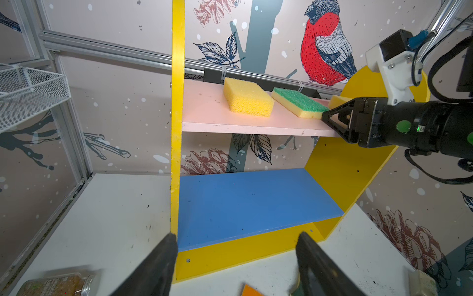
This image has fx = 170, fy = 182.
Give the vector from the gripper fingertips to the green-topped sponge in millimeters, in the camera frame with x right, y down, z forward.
(127, -120, 225)
